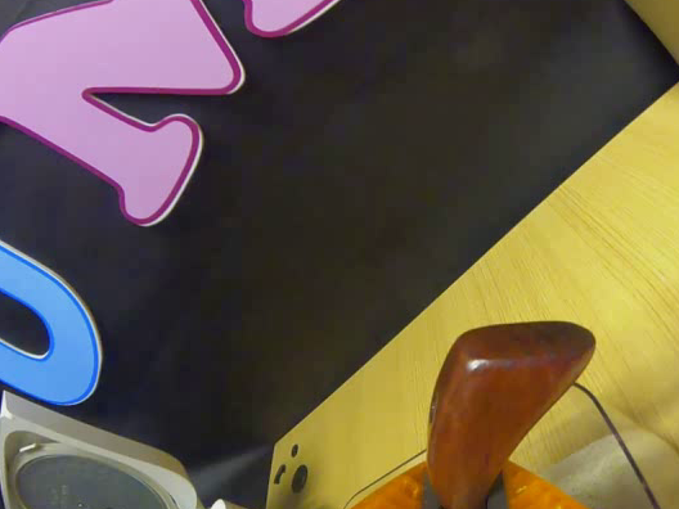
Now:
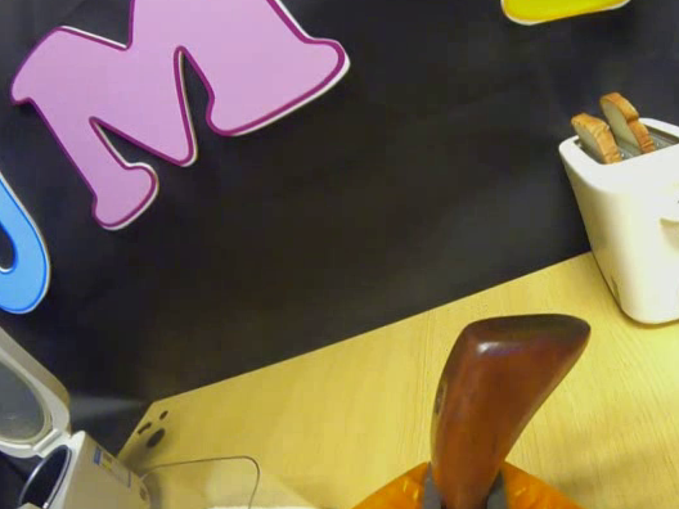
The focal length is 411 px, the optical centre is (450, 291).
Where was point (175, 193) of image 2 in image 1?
[228, 132]
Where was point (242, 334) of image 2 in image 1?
[362, 301]
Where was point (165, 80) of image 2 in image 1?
[177, 5]
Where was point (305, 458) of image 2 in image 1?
hidden
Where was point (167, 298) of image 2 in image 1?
[255, 289]
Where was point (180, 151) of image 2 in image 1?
[222, 76]
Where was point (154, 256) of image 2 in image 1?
[222, 235]
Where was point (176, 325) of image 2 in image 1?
[276, 323]
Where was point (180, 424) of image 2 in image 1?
[322, 452]
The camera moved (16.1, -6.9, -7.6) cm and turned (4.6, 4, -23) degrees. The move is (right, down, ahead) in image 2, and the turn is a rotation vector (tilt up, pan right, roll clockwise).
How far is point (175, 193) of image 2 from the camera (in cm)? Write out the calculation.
Match in image 1: (228, 132)
Lens distortion: too large to triangulate
Depth by eye: about 36.0 cm
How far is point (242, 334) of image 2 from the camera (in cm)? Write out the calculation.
Match in image 1: (362, 301)
Lens distortion: too large to triangulate
Depth by eye: about 53.2 cm
